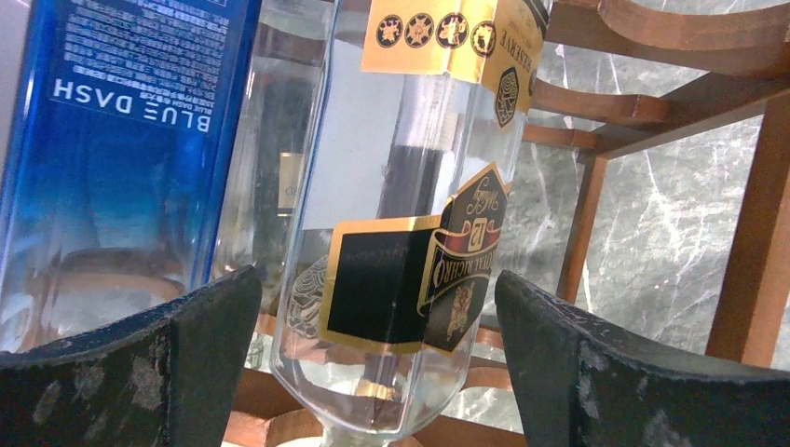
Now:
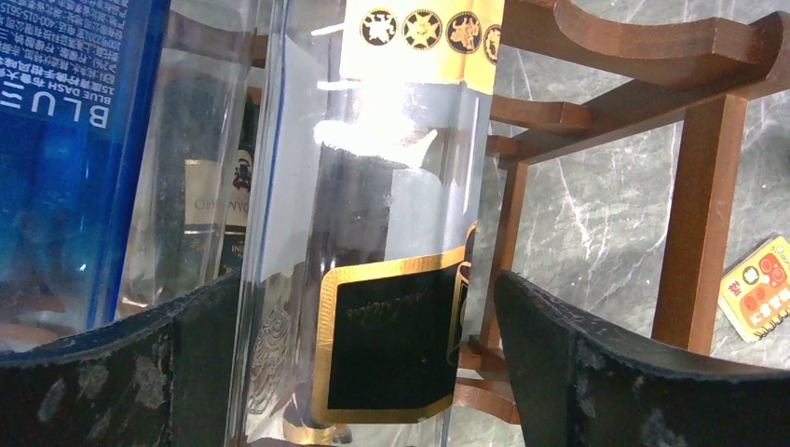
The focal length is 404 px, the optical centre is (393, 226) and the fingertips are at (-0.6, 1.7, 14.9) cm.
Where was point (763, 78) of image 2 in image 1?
out of view
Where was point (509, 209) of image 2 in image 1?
[584, 204]
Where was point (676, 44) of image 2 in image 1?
[746, 33]
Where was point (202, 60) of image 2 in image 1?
[293, 66]
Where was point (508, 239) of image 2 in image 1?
[582, 235]
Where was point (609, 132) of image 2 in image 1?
[688, 125]
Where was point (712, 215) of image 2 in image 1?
[783, 216]
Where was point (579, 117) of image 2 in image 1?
[655, 110]
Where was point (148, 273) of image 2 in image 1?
[248, 248]
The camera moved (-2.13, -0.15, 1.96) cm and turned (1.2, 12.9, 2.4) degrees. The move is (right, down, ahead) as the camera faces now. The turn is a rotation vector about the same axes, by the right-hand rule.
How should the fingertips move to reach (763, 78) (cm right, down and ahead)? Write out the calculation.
Match in image 1: out of view, so can't triangulate
Depth by eye: about 16.3 cm
Right of the camera: about 15.1 cm
Down from the camera: about -6.0 cm
From the fingertips = (right, down, depth) - fingertips = (15.1, -6.0, 16.3) - (-0.6, 1.7, 14.9) = (15.7, -7.7, 1.4) cm
Is that point where the fingertips would close? no
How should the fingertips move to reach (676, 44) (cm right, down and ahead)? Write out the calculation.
Match in image 1: (746, 33)
Lens distortion: small
Without the rotation = (746, 33) rotated by (-1.2, -12.9, -2.4) degrees = (601, 59)
Shift in x = 601 - 676 = -75 px
Pixels from centre = 601 - 393 = 208 px
Depth = (focal length * move right - pixels from centre * move ahead) / shift = (404 * (-2.13) - 208 * 1.96) / (-75) = (-860.52 - 407.68) / (-75) = -1268.2 / (-75) = 16.9 cm
Right of the camera: about 12.0 cm
Down from the camera: about -7.7 cm
From the fingertips = (right, down, depth) - fingertips = (12.0, -7.7, 16.9) - (-0.6, 1.7, 14.9) = (12.6, -9.4, 2.0) cm
Is that point where the fingertips would close? no
